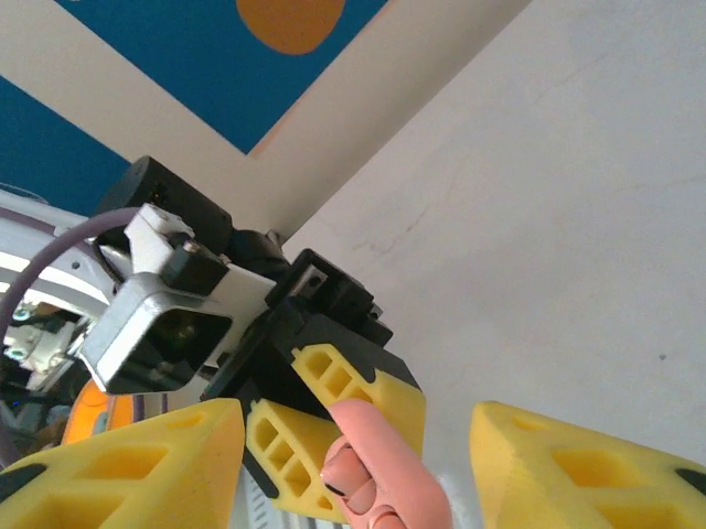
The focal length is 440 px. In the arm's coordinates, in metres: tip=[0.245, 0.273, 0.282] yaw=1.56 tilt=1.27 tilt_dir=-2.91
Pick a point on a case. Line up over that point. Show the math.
Case: at (386, 467)
Where the gripper would land: below the image
Error right in the image ~ -0.020 m
Error up in the image ~ 0.002 m
Image right, in the arm's axes = (cos(yaw), sin(yaw)) = (cos(1.56), sin(1.56)) = (0.011, 1.000)
Image up, in the arm's axes = (-sin(yaw), cos(yaw)) = (-1.000, 0.011)
Move = error right * image right + error up * image up = -0.020 * (0.011, 1.000) + 0.002 * (-1.000, 0.011) = (-0.002, -0.020) m
Target = tip + move = (0.245, 0.273) + (-0.002, -0.020) = (0.243, 0.253) m
Distance to move = sqrt((-0.002)**2 + (-0.020)**2) = 0.02010 m
Already lined up (within 0.02 m)? 0.02010 >= 0.02, so no
